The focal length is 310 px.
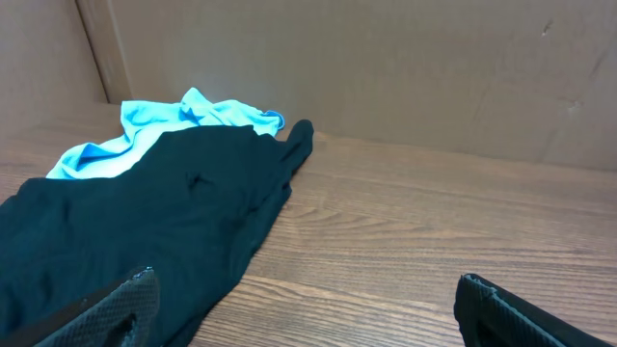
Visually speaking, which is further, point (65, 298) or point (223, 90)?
point (223, 90)

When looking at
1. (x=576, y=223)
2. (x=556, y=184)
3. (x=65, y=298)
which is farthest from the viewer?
(x=556, y=184)

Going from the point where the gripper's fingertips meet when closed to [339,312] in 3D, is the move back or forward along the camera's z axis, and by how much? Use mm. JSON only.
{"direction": "forward", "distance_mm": 181}

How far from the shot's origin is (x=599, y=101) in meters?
0.514

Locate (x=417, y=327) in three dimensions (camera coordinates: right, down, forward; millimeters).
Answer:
(94, 133, 270)

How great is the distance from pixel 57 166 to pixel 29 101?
22.2 cm

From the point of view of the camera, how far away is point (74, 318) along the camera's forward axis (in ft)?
0.205

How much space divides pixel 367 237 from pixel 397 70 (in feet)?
1.026

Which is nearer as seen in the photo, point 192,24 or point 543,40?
point 543,40

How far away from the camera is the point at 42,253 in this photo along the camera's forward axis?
25.6 centimetres

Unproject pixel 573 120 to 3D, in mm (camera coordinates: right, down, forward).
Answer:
(457, -94, 537)

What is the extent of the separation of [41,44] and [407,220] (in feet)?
2.178

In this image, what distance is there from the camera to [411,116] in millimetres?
574

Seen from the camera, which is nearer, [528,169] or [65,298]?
[65,298]

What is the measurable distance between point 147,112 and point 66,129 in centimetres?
13.6

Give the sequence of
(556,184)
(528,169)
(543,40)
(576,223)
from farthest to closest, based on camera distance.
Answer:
(528,169) > (556,184) > (543,40) > (576,223)

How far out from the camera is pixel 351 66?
541 millimetres

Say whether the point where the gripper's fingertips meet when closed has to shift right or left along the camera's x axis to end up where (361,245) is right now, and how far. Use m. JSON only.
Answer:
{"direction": "right", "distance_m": 0.059}

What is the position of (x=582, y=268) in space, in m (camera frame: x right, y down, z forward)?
(0.310, 0.106, 0.352)

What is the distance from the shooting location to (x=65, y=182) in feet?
1.227

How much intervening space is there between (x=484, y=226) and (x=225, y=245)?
12.71 inches

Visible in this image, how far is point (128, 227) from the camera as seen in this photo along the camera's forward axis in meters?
0.292

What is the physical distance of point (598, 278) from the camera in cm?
34.0

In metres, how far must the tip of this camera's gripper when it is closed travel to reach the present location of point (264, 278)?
0.221

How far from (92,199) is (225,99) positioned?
0.333 metres

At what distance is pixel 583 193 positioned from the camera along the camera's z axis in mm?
502

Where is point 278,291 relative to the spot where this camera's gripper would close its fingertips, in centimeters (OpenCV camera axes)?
(-2.8, 7.5, 19.5)
